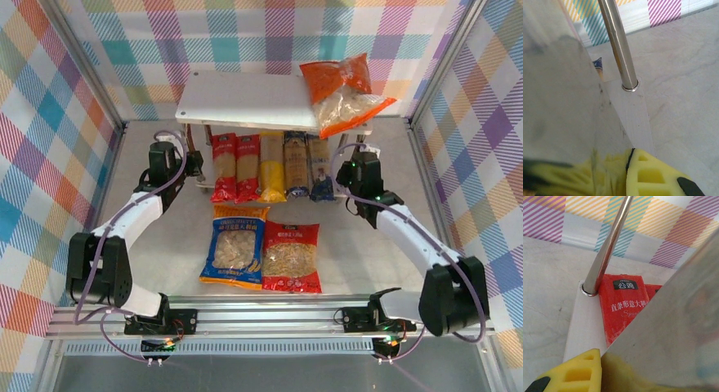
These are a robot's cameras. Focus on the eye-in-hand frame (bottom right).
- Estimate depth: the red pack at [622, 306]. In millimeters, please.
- around 230 mm
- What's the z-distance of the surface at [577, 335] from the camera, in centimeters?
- around 20.8 cm
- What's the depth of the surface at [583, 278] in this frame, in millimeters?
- around 354 mm
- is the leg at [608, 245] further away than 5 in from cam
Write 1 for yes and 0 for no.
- 1
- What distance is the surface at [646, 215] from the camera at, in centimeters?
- around 37.6 cm
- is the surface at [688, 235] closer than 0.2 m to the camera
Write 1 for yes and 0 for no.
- 0
